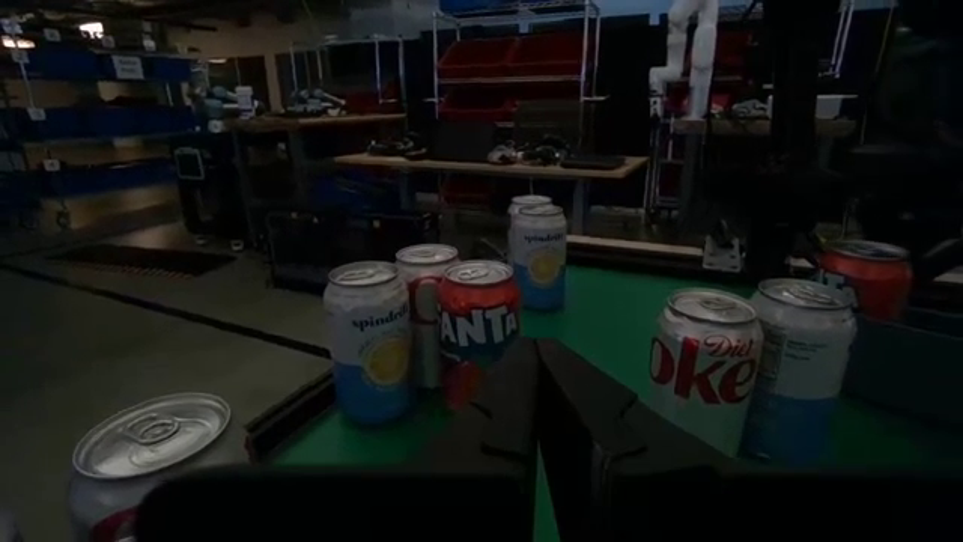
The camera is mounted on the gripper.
Which gripper side, left or right, should face the silver can at <155, 441> for a sideways push, as the camera sees it? Answer: left
From the camera's view, to catch the red can at <479, 295> before it topples sideways into the silver can at <155, 441>, put the support on its right or left side? Answer: left
Of the red can at <479, 295> and the silver can at <155, 441>, is the red can at <479, 295> the one that isn't nearer the camera? Answer: yes
